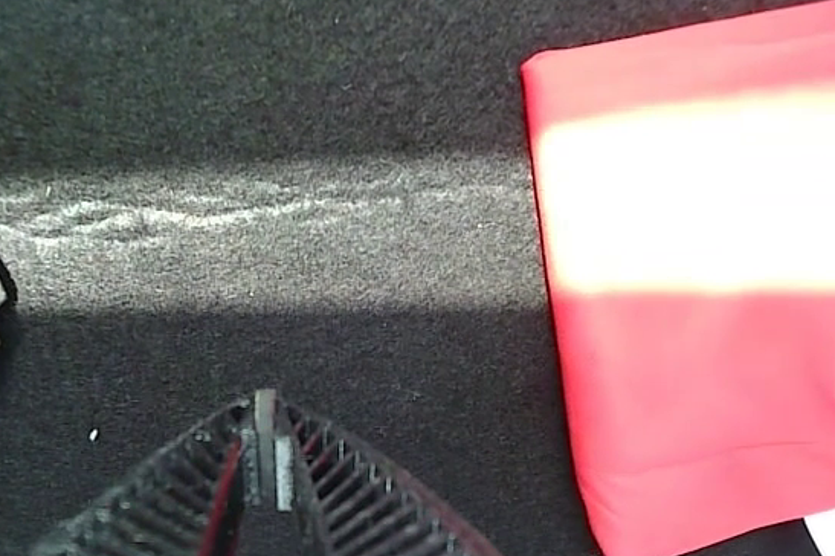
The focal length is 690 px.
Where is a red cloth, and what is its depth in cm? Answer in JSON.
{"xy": [683, 144], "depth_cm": 18.5}
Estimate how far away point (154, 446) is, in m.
0.215
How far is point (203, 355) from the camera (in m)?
0.205
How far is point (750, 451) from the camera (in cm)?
21.1
